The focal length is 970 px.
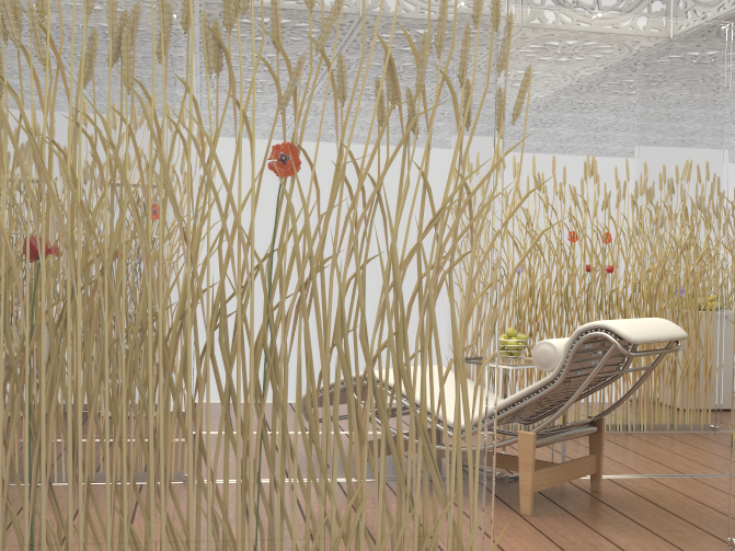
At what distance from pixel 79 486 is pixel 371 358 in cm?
61

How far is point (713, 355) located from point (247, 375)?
4.88 meters

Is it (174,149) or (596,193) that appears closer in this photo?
(174,149)

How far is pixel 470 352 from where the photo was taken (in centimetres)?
199

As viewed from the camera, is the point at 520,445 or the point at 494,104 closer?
the point at 494,104

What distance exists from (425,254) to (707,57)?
4788 millimetres

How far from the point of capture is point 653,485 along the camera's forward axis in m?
4.58

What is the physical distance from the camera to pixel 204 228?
1.90m

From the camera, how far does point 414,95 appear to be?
1961 millimetres

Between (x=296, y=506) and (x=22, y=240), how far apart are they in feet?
2.42

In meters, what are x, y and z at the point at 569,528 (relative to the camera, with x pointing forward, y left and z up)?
(3.78, -0.78, -0.98)

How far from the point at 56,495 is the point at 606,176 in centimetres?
474

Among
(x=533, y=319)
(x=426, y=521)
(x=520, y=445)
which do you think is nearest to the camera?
(x=426, y=521)

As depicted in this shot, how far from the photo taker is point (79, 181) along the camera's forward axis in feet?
6.08

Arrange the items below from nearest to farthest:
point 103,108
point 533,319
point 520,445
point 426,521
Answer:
point 103,108
point 426,521
point 520,445
point 533,319

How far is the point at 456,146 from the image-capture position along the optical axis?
198cm

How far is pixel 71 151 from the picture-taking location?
1.85 m

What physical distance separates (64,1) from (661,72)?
4.91 metres

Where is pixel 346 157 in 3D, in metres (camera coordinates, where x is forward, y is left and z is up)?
(1.94, 0.04, 0.24)

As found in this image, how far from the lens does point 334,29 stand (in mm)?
1931

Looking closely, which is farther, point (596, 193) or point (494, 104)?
point (596, 193)

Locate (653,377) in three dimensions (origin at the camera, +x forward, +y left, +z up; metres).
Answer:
(6.07, -1.79, -0.64)

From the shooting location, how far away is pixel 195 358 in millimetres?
1898
